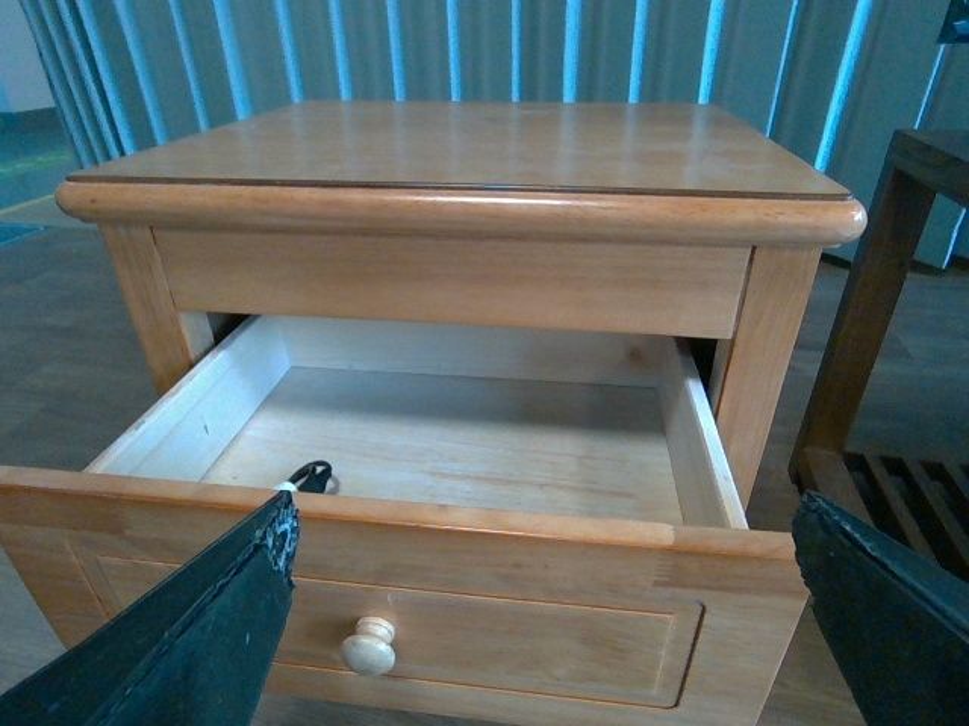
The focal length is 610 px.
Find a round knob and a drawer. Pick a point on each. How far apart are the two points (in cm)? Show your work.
Round knob: at (368, 654), depth ~ 26.5 cm
Drawer: at (610, 623), depth ~ 26.1 cm
Gap across the image ~ 10.7 cm
Depth gap = 26.5 - 26.1 = 0.4 cm
Distance = sqrt(gap across the image**2 + depth gap**2) = sqrt(10.7**2 + 0.4**2) = 10.7 cm
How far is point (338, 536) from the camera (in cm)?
25.3
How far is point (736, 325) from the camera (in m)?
0.365
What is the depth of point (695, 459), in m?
0.363
